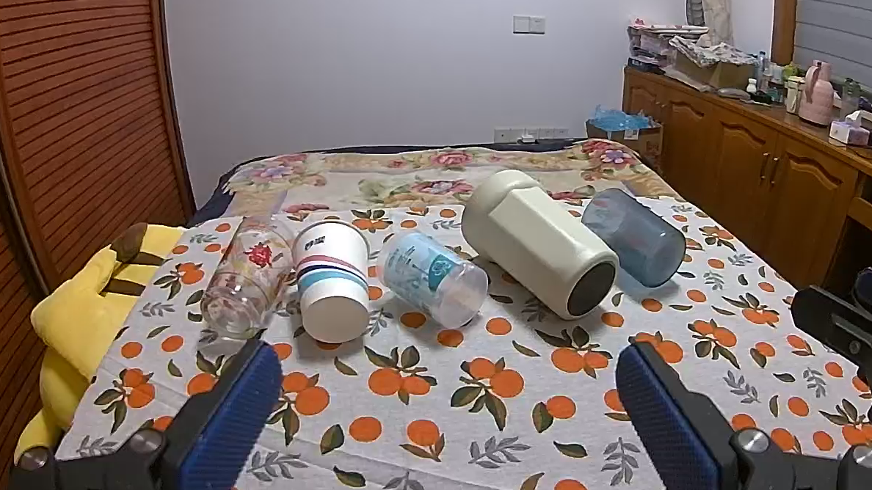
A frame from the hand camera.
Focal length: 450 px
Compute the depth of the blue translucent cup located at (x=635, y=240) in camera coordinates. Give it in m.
0.397
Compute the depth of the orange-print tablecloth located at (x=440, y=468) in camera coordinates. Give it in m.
0.238
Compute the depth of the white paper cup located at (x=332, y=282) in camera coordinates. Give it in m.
0.320
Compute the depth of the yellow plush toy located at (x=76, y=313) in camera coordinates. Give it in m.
0.414
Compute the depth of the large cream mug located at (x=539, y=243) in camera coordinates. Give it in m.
0.357
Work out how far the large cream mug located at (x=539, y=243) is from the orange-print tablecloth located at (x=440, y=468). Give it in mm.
190
